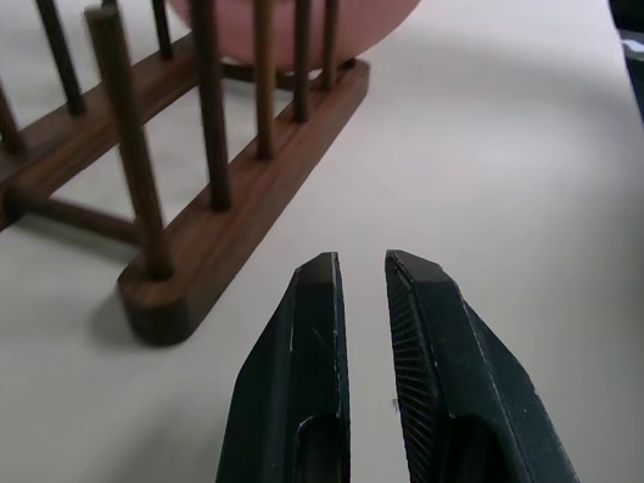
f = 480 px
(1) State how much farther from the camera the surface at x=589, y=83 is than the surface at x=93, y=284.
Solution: 16.1 cm.
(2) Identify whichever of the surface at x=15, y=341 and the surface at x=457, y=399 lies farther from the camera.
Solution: The surface at x=15, y=341.
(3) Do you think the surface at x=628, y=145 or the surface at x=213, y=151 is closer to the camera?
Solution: The surface at x=213, y=151.
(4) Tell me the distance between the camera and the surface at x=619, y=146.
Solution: 26.6 cm.
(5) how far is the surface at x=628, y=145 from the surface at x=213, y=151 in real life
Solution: 23.7 cm.
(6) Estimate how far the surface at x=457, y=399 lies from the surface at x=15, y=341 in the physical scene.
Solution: 14.3 cm.
